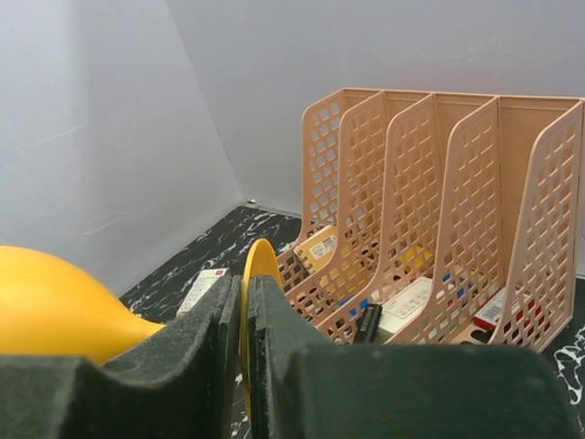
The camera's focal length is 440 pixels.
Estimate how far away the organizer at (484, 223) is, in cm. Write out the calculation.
Real size ≈ 26.9 cm
Opposite edges: (338, 214), (576, 225)
Size in the image = √((576 − 338)² + (225 − 214)²) = 238 px
Distance = focal length × real size ÷ size in the image = 440 × 26.9 ÷ 238 = 49.7 cm
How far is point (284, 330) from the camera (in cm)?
8.7
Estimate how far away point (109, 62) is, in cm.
81.6
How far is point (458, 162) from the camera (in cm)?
44.1
